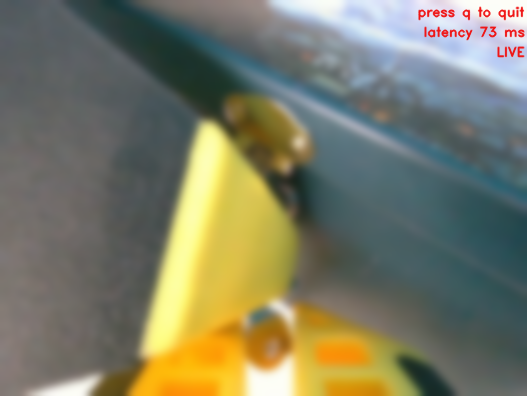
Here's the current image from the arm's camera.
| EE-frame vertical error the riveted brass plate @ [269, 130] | up: 5.5 cm |
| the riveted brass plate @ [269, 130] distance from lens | 7.1 cm |
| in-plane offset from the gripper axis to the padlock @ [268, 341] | left: 0.0 cm and down: 0.1 cm |
